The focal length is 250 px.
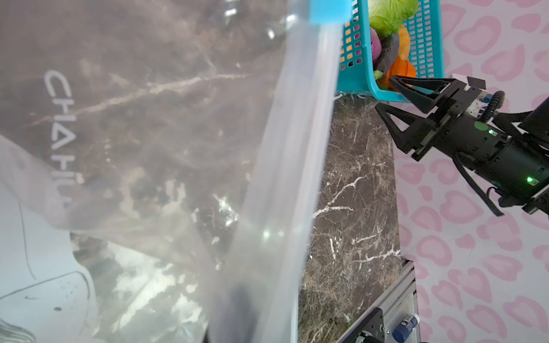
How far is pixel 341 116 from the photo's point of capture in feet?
1.667

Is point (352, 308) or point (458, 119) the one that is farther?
point (352, 308)

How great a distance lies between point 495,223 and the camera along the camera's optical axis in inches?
25.91

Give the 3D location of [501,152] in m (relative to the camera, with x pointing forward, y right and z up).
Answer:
(0.359, 0.269, 0.025)

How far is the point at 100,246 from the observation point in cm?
20.5

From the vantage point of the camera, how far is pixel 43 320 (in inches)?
6.94

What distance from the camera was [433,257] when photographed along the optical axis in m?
0.747

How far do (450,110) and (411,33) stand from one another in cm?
33.9

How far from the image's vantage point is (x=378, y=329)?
0.592 meters

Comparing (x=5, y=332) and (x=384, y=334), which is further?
(x=384, y=334)

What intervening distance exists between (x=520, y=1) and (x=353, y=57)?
45.0 cm

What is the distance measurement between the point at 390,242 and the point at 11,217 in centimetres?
69.9

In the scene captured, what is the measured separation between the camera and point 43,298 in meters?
0.176

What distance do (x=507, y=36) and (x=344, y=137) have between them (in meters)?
0.398

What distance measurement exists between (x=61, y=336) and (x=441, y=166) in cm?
77.6

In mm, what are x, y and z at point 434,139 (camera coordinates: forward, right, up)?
(394, 216, 43)

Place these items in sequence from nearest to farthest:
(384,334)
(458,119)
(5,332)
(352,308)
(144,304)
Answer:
(5,332), (144,304), (458,119), (352,308), (384,334)

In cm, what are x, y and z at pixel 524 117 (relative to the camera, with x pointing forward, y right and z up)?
(36.3, 29.7, 6.4)

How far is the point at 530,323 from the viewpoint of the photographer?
65.5 centimetres

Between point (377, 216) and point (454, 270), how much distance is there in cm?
26.8

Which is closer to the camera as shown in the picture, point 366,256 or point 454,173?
point 366,256

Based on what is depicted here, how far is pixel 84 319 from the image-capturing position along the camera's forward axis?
0.196 m

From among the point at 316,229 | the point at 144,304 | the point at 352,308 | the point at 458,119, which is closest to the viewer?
the point at 144,304
